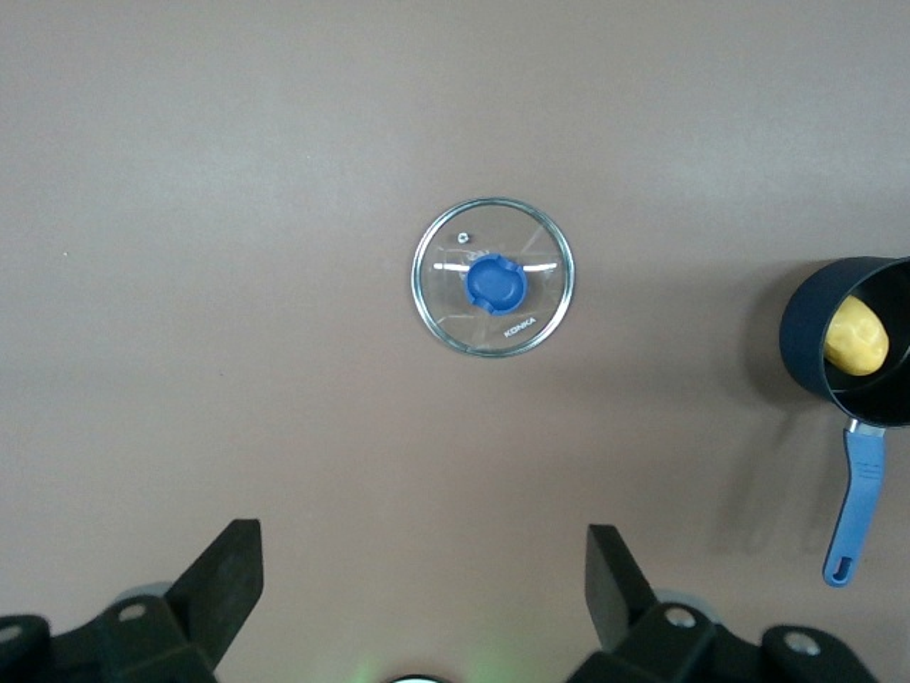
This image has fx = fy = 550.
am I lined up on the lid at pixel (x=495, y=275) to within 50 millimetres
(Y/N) N
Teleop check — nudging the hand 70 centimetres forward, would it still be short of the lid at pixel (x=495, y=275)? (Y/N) N
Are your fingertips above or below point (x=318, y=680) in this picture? above
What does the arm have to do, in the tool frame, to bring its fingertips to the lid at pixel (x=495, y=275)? right: 45 millimetres; up: 100 millimetres; forward: 389 millimetres
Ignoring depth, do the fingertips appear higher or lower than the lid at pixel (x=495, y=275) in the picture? lower
